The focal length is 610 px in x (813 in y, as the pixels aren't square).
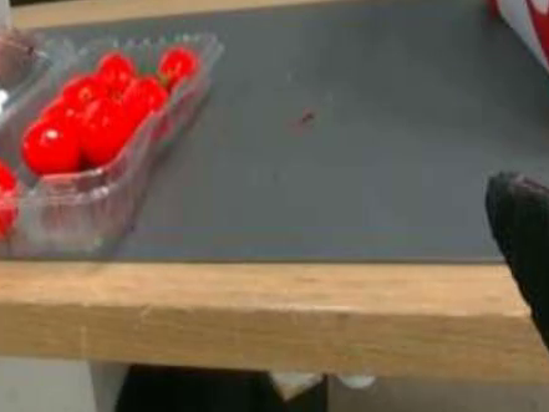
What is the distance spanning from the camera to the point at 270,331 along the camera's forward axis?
226mm

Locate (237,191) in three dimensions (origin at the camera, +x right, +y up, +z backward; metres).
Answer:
(-0.019, 0.006, -0.297)

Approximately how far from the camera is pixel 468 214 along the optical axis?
0.866 feet

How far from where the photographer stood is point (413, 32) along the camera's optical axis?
48.4 cm

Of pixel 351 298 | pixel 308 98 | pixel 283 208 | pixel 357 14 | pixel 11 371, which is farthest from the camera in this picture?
pixel 11 371

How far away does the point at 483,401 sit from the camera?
134.4 centimetres

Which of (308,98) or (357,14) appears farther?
(357,14)

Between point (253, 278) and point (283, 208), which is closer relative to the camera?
point (253, 278)

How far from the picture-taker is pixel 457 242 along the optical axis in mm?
248

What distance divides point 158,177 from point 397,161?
4.79 inches

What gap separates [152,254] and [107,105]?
8.7 cm

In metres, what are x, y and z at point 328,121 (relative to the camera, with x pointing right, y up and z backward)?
(0.030, 0.037, -0.356)

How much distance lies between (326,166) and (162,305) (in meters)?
0.12

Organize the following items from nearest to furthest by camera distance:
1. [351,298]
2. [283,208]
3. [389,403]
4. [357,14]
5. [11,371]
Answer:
1. [351,298]
2. [283,208]
3. [357,14]
4. [11,371]
5. [389,403]

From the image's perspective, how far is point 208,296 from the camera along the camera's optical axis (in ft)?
0.76

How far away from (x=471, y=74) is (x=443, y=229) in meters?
0.17

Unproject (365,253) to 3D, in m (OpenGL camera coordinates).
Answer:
(0.035, -0.014, -0.246)

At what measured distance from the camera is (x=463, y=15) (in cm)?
51.0

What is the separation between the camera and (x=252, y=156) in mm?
328

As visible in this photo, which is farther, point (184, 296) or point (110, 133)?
point (110, 133)

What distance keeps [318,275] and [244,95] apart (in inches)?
7.37

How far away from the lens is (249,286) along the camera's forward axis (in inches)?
9.25
